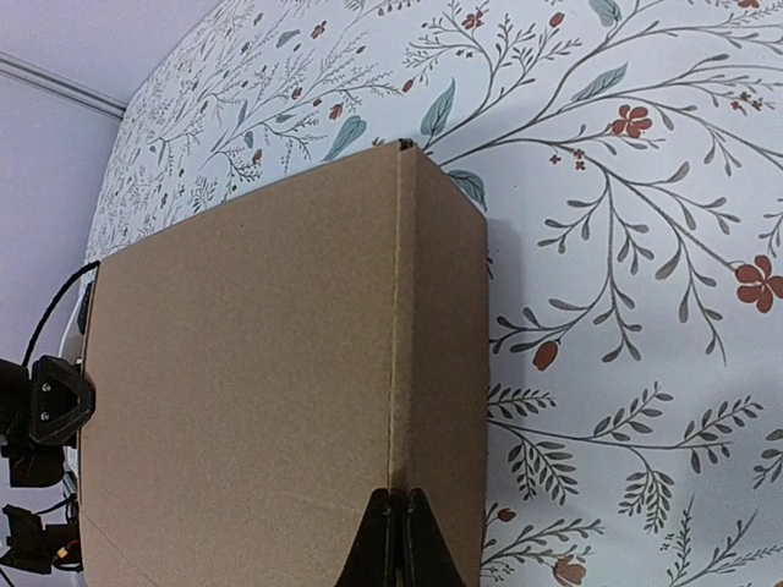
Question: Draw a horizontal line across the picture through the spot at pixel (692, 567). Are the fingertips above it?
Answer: Yes.

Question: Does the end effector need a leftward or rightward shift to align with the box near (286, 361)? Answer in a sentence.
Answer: The lateral correction needed for the box is to the left.

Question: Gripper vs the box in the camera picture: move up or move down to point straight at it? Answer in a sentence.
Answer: The gripper, to aim squarely at the box, must move in the image up.

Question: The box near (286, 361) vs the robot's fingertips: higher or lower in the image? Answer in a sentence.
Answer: In the image, the box near (286, 361) appears higher than the robot's fingertips.

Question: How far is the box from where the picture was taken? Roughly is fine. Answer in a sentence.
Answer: The range from the camera to the box is 5 inches.

